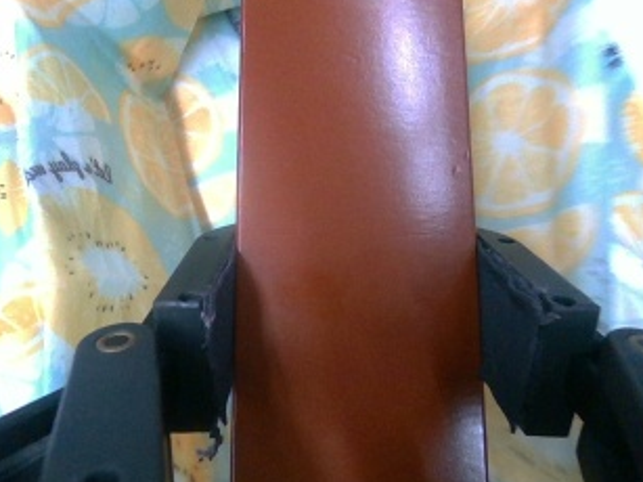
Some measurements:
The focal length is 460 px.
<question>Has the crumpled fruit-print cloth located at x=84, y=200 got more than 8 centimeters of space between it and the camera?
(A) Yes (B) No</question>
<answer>A</answer>
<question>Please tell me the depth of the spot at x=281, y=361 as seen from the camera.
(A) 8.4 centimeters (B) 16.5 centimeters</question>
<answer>A</answer>
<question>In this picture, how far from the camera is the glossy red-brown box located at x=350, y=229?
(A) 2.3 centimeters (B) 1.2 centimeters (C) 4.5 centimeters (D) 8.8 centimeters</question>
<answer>D</answer>
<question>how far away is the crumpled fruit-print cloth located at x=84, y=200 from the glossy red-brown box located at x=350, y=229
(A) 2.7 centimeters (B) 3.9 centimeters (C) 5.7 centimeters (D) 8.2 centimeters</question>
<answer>D</answer>
